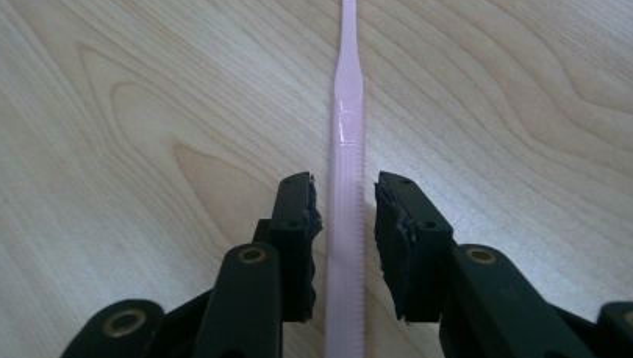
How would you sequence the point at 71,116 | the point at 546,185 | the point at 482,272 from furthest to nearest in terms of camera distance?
the point at 71,116, the point at 546,185, the point at 482,272

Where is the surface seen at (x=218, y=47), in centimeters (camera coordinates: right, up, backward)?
(-4.3, 5.8, -15.0)

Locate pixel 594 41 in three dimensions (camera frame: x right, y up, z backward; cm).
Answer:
(11.1, 5.5, -13.5)

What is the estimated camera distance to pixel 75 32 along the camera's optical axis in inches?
6.24

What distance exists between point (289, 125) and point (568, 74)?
0.366ft

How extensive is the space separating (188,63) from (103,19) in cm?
5.1

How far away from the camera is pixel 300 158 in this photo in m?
0.134

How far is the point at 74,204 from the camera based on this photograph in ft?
0.450

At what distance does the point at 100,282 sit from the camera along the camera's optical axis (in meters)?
0.128

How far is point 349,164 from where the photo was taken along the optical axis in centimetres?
13.1

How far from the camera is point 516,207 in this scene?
12.3 cm

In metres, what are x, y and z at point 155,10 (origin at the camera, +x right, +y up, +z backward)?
(-0.075, 0.079, -0.158)

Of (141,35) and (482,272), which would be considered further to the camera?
(141,35)

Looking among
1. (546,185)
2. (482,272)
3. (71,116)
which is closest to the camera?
(482,272)

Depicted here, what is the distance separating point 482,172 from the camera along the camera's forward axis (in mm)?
127

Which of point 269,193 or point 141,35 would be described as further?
point 141,35

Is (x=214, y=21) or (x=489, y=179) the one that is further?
(x=214, y=21)

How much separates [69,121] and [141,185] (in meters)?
0.047

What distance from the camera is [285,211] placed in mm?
80

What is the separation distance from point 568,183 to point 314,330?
0.105 meters

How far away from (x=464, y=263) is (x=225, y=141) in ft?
0.336

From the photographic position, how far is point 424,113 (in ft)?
0.440

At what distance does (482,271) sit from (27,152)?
0.178 m
